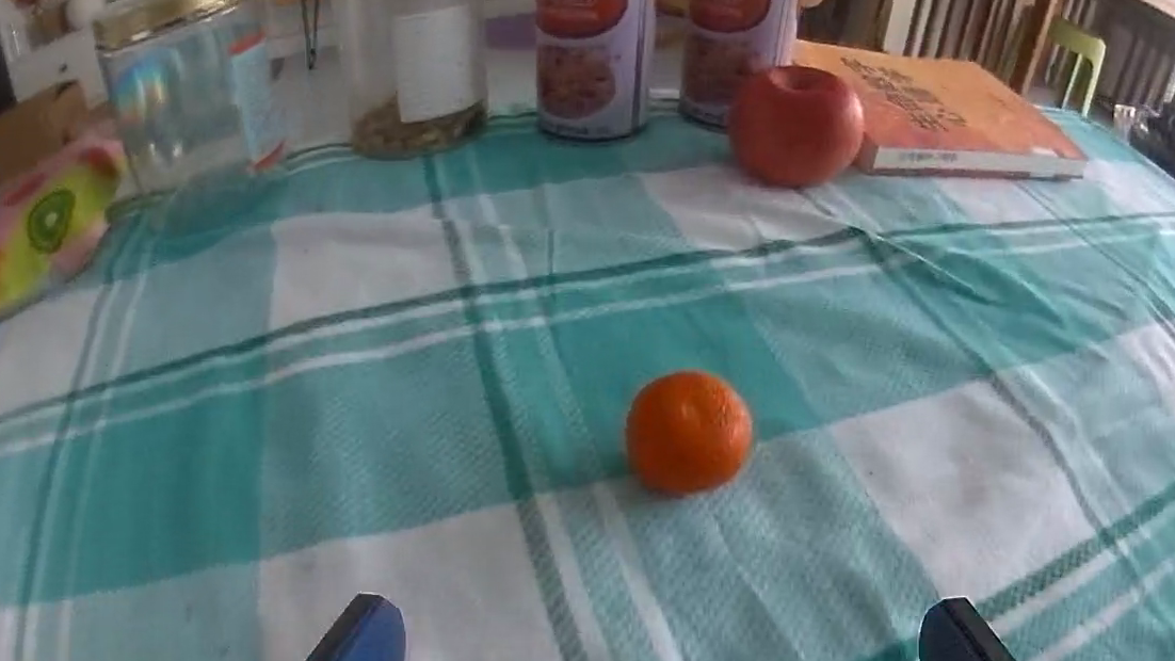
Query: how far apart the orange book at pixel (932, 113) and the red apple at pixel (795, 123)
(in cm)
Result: 14.3 cm
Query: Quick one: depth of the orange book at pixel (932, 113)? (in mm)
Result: 357 mm
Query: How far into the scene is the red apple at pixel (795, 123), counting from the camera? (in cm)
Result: 28.1 cm
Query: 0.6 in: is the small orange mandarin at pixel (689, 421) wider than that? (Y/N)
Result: Y
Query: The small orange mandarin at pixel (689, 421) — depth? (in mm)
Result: 172 mm
